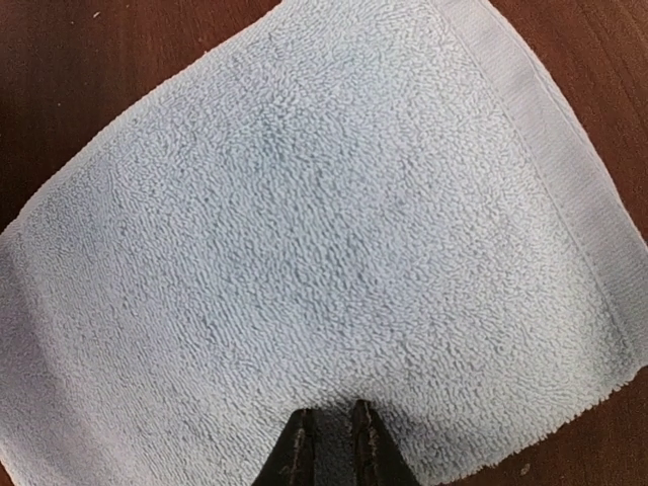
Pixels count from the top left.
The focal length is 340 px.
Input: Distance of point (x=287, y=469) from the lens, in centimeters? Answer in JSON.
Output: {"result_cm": 6.1}
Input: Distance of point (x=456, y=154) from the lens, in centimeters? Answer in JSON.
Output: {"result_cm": 9.1}
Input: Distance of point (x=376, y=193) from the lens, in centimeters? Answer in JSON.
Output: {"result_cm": 9.2}
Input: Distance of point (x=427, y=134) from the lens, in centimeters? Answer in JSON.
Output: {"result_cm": 9.3}
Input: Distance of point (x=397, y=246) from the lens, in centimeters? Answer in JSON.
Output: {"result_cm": 9.0}
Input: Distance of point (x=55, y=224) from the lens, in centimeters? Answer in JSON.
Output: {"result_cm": 10.7}
